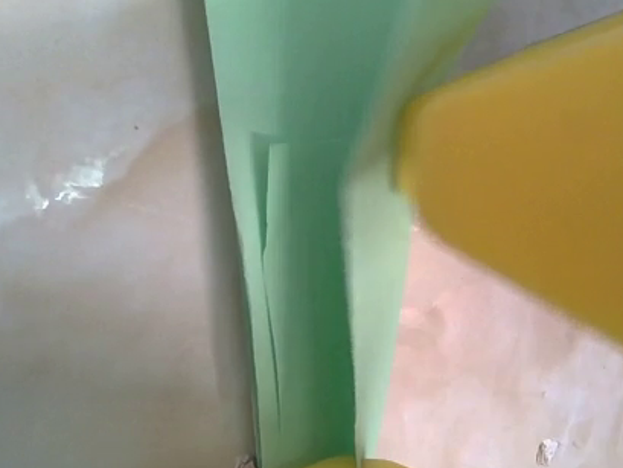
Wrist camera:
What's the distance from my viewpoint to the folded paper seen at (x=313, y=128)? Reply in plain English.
That's 89 mm.
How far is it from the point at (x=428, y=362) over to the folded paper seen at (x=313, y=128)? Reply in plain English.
Approximately 50 mm.
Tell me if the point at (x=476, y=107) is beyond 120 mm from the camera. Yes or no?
No.
